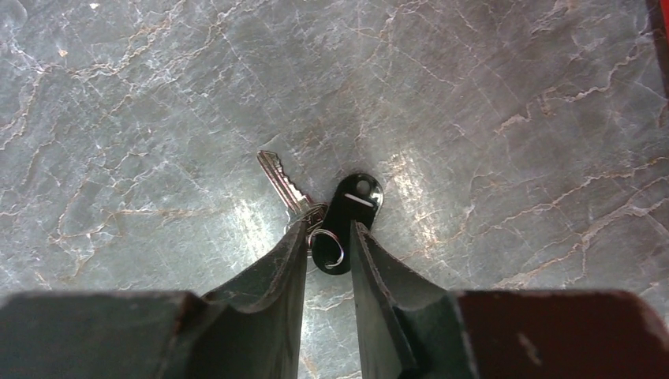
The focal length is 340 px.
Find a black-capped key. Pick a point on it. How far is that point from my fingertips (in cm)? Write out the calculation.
Where the fingertips would meet: at (328, 230), depth ~ 14.9 cm
Black-capped key: at (356, 201), depth ~ 15.3 cm
Ahead = object depth - fingertip depth = 15.3 - 14.9 = 0.4 cm
Right of the fingertips ~ 1.2 cm
Down from the fingertips ~ -1.2 cm
Distance = sqrt(ahead**2 + right**2 + down**2) = sqrt(0.4**2 + 1.2**2 + (-1.2)**2) = 1.7 cm
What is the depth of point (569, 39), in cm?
14.2
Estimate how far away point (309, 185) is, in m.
0.155
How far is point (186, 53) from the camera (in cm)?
15.0
